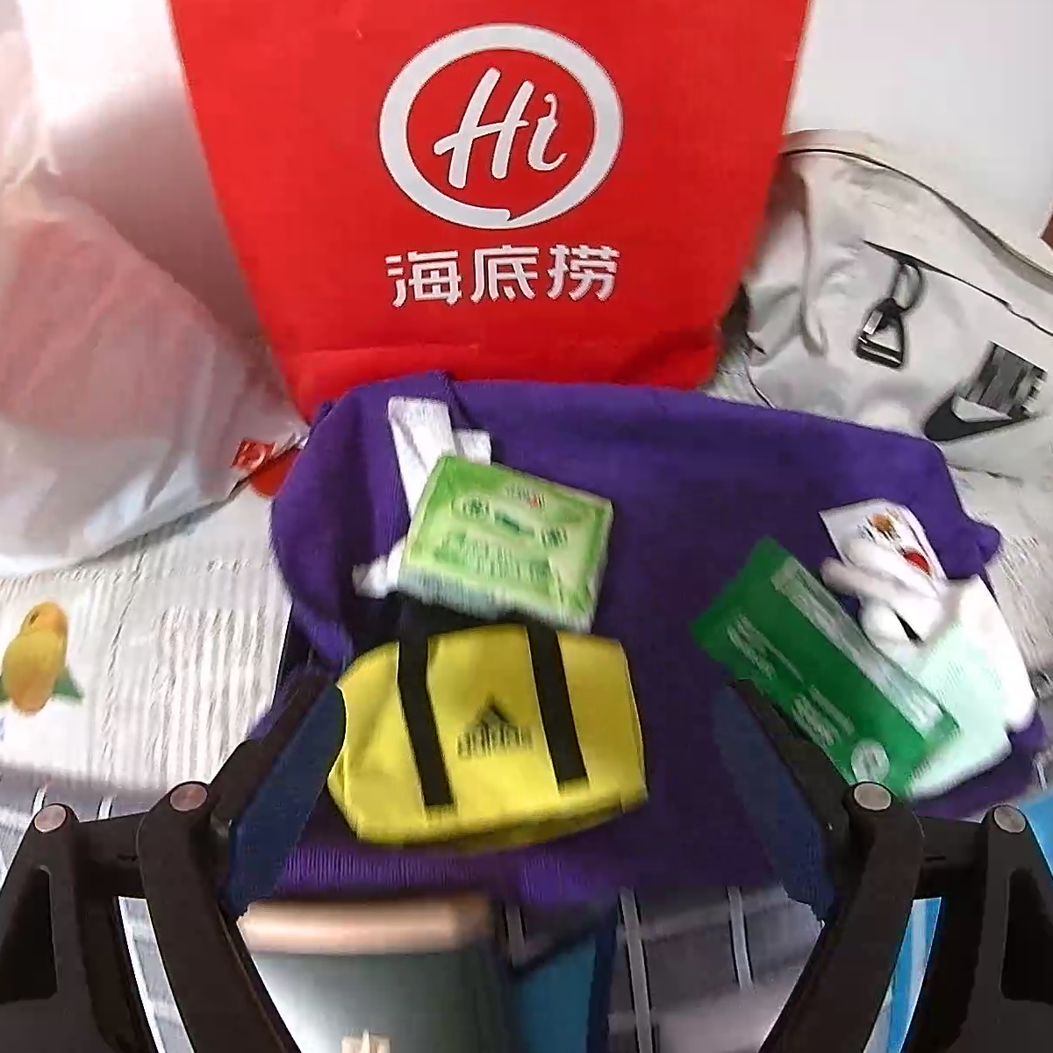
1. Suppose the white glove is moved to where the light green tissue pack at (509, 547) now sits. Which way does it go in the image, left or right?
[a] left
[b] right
a
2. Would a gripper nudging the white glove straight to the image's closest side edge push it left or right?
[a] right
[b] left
a
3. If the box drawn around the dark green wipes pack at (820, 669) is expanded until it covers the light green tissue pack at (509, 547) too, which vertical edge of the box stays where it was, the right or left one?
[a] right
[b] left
a
